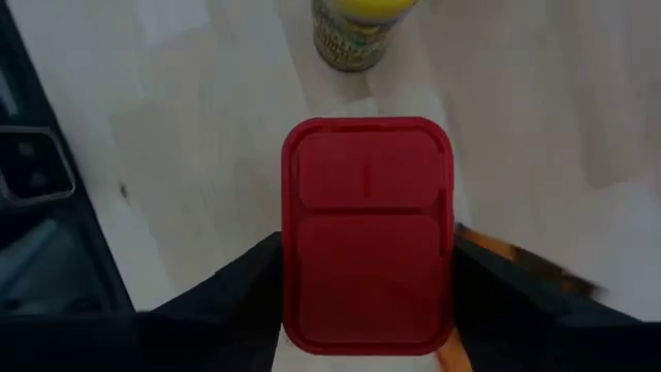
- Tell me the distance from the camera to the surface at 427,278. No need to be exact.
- 86mm
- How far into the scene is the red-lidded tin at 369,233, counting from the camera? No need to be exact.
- 86mm
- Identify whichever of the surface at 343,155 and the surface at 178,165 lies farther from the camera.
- The surface at 178,165
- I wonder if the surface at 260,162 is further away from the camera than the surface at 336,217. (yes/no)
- Yes
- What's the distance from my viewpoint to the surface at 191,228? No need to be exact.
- 233mm
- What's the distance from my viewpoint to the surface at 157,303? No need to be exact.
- 239mm
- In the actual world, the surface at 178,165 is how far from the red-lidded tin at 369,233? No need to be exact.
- 185mm
